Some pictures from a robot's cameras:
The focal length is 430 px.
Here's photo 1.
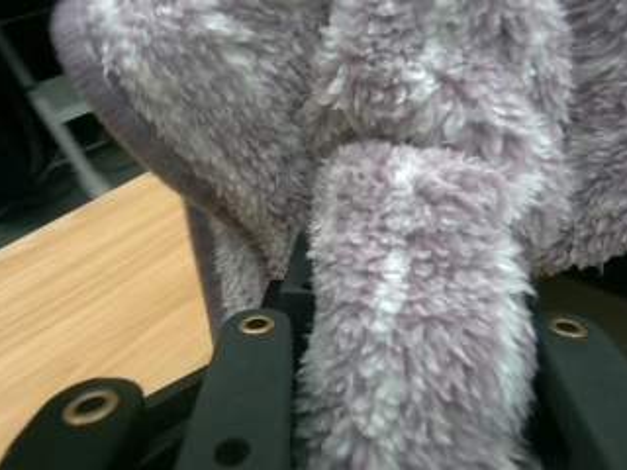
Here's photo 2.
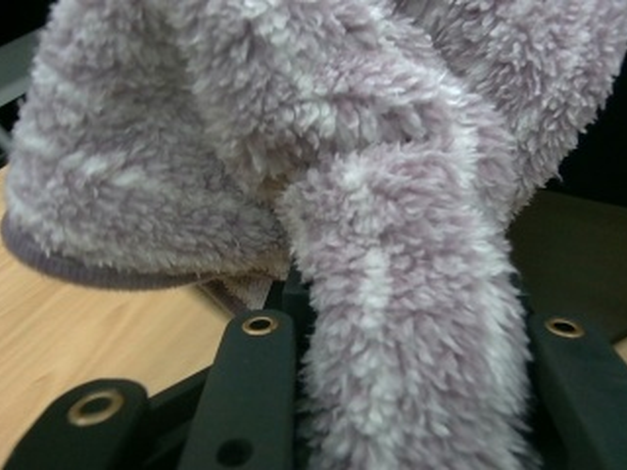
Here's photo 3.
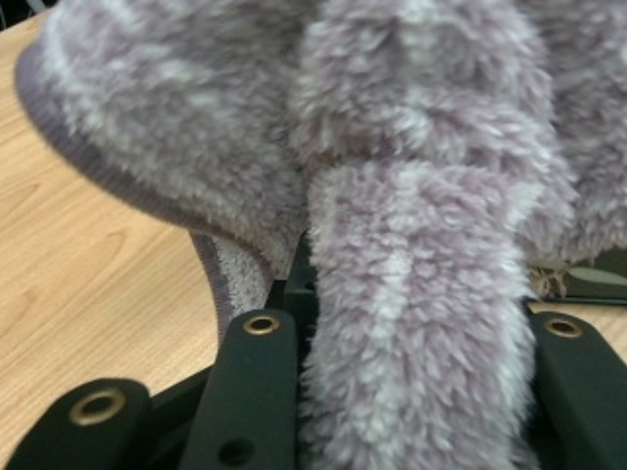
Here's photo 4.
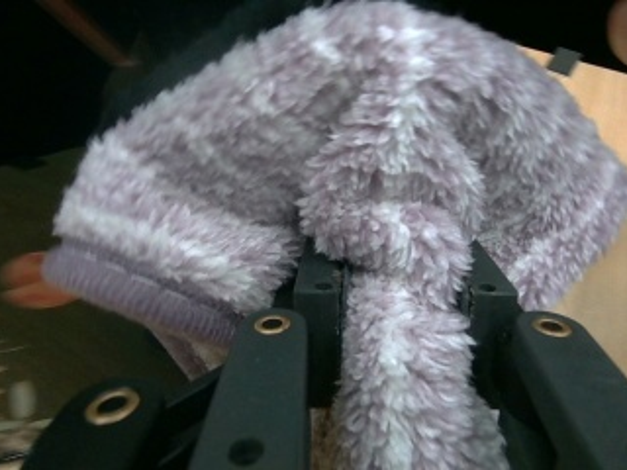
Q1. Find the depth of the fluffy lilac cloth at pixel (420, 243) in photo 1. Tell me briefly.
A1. Approximately 7.1 cm.

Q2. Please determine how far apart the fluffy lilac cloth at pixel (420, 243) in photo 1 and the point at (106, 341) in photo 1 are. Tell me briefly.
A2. They're about 27.2 cm apart.

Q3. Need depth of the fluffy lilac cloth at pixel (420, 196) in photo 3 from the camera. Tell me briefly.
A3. Around 7.4 cm.

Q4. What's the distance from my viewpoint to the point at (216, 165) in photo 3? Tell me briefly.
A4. Its depth is about 9.0 cm.

